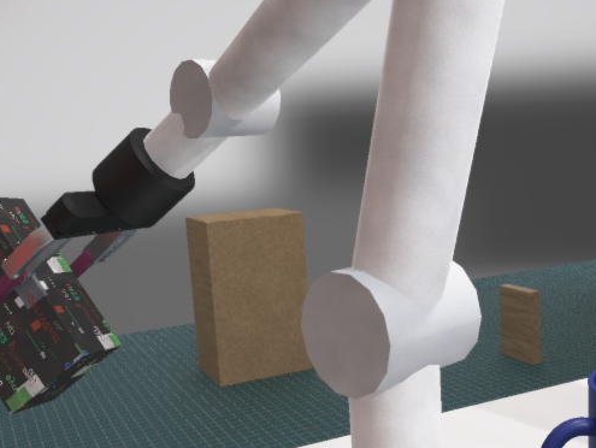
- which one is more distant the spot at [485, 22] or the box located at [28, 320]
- The box located at [28, 320]
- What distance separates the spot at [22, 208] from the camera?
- 736 mm
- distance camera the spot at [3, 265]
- 639 mm
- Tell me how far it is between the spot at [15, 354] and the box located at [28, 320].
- 32 mm
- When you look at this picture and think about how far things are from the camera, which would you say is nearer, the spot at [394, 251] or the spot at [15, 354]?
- The spot at [394, 251]
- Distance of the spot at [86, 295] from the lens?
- 724 mm
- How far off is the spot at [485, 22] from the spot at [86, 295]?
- 515 mm
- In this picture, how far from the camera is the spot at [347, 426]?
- 2846 mm
